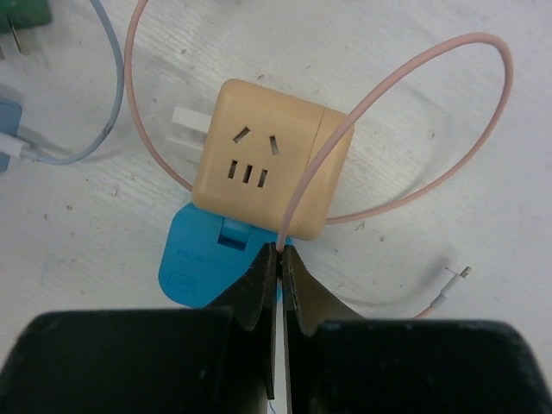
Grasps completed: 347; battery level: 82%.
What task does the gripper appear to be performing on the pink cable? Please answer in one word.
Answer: Grasping
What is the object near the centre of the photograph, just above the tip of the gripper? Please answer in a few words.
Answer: A beige cube power socket
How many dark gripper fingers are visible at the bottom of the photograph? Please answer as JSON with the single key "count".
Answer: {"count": 2}
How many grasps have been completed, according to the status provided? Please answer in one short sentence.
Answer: A total of 347 grasps have been completed.
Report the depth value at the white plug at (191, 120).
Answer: 0.175m
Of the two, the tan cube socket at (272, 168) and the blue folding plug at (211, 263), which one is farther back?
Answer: the blue folding plug
